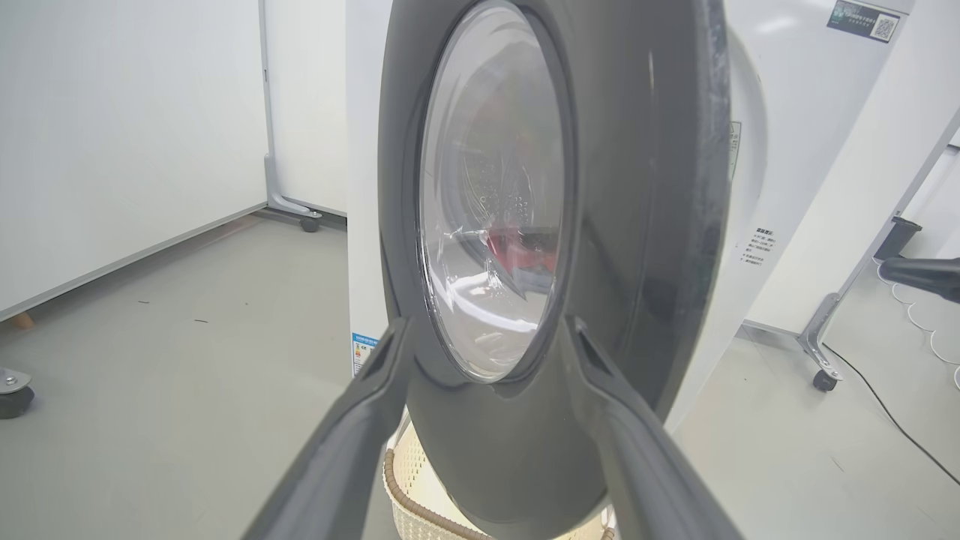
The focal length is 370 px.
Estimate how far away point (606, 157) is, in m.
0.12
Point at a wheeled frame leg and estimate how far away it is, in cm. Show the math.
Position in the image: (811, 338)
Endpoints: (818, 307), (820, 389)
Size in pixels = sqrt((820 - 818)^2 + (389 - 307)^2) = 82 px
Real size: about 24.1 cm
Depth = focal length * real size / size in pixels = 370 * 24.1 / 82 = 108.7 cm
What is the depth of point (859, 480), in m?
0.73
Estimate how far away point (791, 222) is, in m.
0.43
